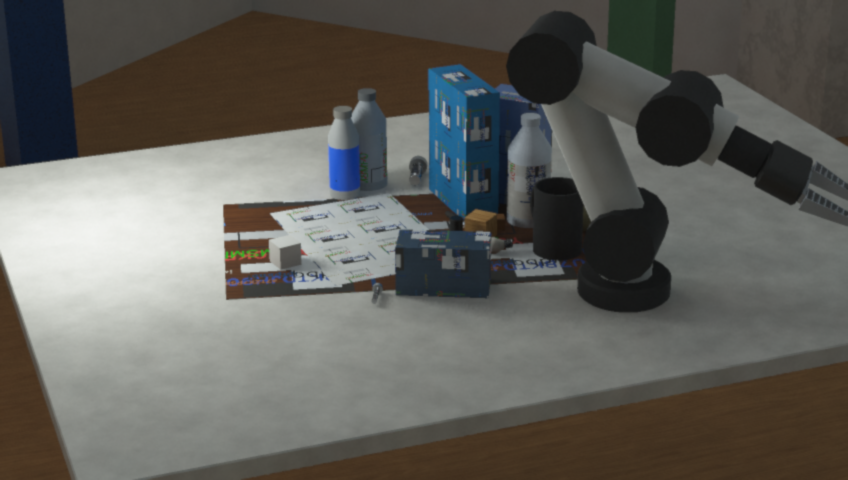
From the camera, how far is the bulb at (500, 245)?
2.59 m

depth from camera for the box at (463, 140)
2.66 m

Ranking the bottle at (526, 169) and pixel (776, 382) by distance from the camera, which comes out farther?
pixel (776, 382)

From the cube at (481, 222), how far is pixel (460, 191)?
0.10 m

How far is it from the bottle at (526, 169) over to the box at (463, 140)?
0.11 m

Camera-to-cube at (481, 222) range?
2.62 m

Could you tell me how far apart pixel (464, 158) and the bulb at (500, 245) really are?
0.17 m

